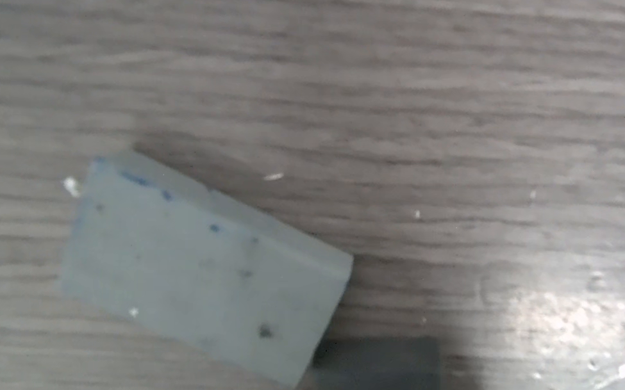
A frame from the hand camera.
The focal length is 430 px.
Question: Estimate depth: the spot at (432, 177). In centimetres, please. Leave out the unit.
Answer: 7.4

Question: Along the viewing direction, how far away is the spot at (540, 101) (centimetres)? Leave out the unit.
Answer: 6.7

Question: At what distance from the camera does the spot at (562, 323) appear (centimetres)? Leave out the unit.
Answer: 7.7

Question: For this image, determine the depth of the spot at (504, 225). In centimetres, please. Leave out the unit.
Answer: 7.4

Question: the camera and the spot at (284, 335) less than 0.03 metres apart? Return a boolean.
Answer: false

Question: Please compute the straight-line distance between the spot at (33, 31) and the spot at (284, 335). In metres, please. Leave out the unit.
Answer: 0.062

